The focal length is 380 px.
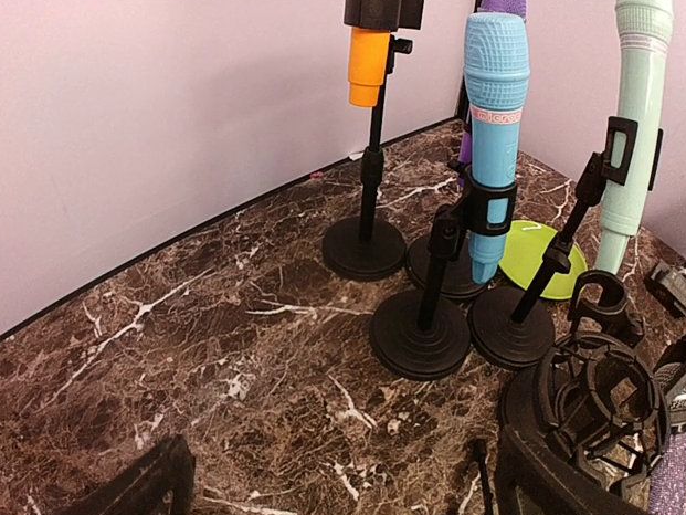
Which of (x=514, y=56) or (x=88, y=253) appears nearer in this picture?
(x=514, y=56)

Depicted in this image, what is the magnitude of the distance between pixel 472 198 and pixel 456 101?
2.196ft

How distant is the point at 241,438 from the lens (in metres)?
0.32

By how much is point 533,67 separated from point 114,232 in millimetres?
845

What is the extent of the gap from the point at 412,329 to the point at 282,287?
0.537 feet

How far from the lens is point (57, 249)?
40.1 cm

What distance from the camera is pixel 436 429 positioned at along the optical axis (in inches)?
13.05

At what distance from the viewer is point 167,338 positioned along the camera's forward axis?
15.42 inches

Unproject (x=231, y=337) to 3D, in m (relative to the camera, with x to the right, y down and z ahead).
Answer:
(-0.122, 0.088, 0.399)

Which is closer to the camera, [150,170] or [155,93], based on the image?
[155,93]

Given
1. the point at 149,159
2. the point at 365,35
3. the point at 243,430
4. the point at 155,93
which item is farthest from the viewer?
the point at 149,159

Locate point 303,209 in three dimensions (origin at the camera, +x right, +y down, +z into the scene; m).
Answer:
(-0.059, -0.071, 0.555)

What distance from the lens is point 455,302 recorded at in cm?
43.5

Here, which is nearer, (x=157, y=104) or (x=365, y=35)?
(x=365, y=35)

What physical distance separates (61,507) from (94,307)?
254 millimetres

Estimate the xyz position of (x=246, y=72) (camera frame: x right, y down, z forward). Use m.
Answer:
(-0.128, -0.248, 0.456)

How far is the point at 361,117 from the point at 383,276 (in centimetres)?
33.7

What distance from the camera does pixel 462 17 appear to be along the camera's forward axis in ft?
2.19

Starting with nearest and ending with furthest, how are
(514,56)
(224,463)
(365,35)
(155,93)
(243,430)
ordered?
1. (514,56)
2. (365,35)
3. (224,463)
4. (243,430)
5. (155,93)

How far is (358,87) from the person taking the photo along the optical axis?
297 mm

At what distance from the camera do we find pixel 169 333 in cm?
39.7

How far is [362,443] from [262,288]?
0.715ft

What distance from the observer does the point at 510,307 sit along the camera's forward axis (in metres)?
0.41
